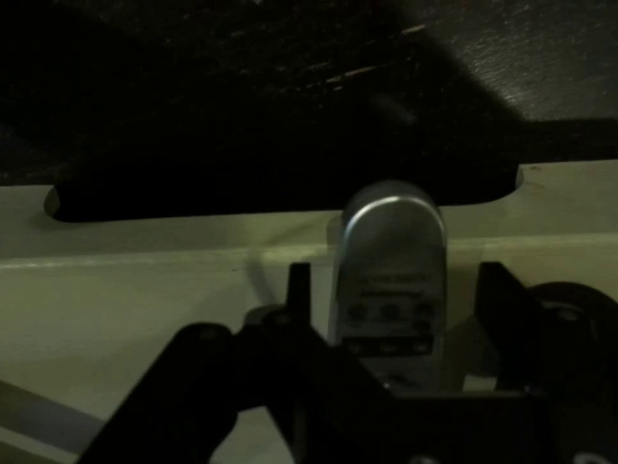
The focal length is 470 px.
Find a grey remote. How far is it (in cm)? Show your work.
Pixel: (389, 292)
Opposite edges: (335, 283), (445, 291)
Span in the image = √((445 − 335)² + (291 − 283)²) = 110 px
True span ≈ 4.1 cm
Distance = focal length × true span ÷ span in the image = 470 × 4.1 ÷ 110 = 17.5 cm
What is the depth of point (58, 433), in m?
0.237
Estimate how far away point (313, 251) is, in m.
0.191
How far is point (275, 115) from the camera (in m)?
0.250
